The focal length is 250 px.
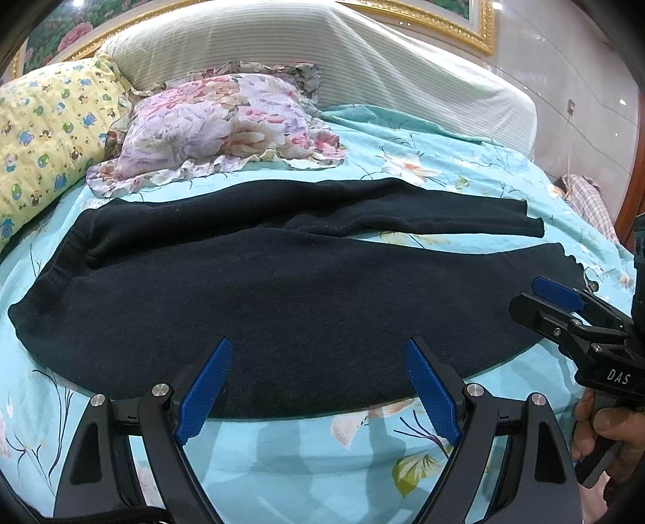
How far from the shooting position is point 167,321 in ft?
0.500

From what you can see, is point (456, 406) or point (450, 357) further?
point (450, 357)

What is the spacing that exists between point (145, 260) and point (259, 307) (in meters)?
0.126

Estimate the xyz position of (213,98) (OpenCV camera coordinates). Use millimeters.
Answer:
(-190, -318, 345)

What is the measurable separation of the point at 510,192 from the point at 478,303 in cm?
36.5

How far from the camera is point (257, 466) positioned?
9.8cm

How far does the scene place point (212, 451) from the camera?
0.100 m

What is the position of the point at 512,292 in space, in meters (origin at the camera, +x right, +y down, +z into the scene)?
(0.202, 0.021, 0.198)

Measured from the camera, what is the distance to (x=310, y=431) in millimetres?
116

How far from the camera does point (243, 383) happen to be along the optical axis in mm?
131

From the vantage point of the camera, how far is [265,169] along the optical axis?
357mm

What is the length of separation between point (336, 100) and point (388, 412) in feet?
1.932

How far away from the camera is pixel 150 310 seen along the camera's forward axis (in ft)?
0.514

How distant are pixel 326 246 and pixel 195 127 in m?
0.320

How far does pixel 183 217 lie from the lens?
0.206 meters

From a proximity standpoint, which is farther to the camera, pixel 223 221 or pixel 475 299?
pixel 223 221

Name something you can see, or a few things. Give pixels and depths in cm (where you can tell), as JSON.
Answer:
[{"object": "turquoise floral bedspread", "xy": [306, 456], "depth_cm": 10.5}, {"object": "checked cloth", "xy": [589, 202]}, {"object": "yellow patterned pillow", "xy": [44, 133]}, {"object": "floral pillow", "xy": [226, 125], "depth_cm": 34.0}]
